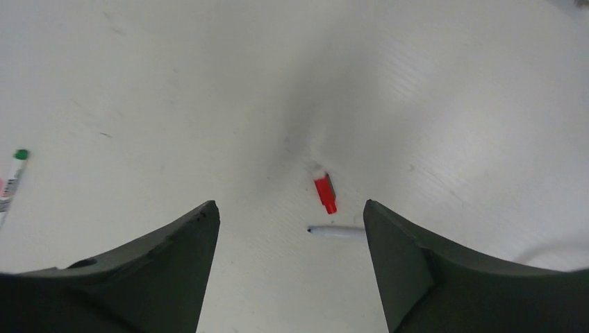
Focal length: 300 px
the surface at (491, 133) range from camera: 0.224 m.
direct distance the surface at (504, 228)–the surface at (491, 133): 0.080 m.
depth of the surface at (260, 29): 0.240 m.
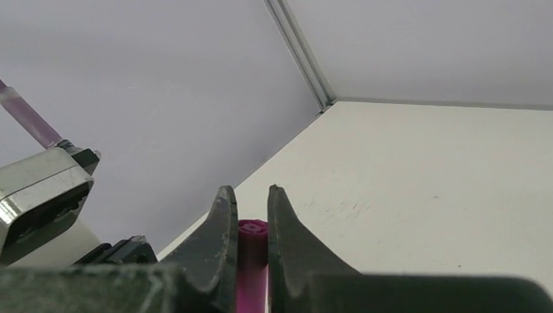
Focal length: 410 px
the surface at (258, 98) range from camera: 0.829 m.
direct distance the surface at (5, 160)–the surface at (426, 120): 0.643 m.
depth of the surface at (314, 248): 0.091 m.
